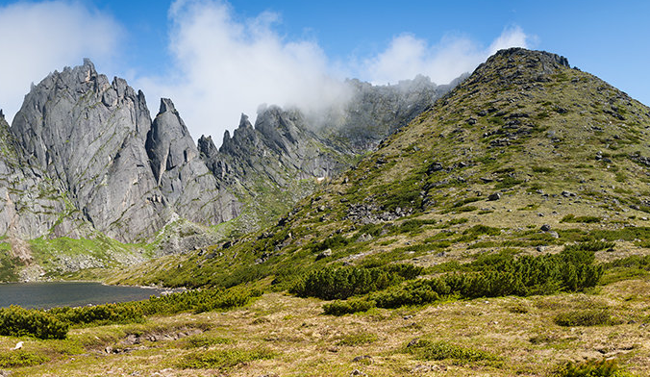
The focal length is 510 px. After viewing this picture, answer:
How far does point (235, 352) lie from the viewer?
24.8m

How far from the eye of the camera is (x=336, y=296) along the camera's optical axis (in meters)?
44.7

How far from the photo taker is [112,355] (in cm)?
2774

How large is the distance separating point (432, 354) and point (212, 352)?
422 inches

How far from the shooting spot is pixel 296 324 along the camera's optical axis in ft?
111

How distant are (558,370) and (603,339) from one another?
5.52 m

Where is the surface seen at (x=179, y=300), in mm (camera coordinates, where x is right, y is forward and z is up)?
(-12548, 46751, -10024)

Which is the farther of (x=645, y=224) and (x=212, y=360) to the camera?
(x=645, y=224)

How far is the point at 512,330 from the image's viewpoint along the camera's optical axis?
82.4 ft

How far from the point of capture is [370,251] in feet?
230

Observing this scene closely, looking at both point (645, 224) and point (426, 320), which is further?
point (645, 224)

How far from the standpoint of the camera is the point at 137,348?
2929 cm

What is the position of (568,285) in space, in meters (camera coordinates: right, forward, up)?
(17.91, 35.71, -7.18)

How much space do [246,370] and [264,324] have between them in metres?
13.5

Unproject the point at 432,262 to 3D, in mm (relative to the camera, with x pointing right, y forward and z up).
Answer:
(12035, 55479, -8284)

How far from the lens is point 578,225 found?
6328cm

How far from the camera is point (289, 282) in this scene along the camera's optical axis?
194ft

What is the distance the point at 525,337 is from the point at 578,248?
33118mm

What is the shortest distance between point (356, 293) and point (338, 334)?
47.8 feet

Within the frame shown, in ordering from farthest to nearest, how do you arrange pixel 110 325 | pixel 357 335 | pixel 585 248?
pixel 585 248 → pixel 110 325 → pixel 357 335

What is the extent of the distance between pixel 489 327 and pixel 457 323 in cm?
223

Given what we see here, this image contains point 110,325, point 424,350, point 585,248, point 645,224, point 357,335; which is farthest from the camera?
point 645,224

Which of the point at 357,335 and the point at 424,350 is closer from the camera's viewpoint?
the point at 424,350
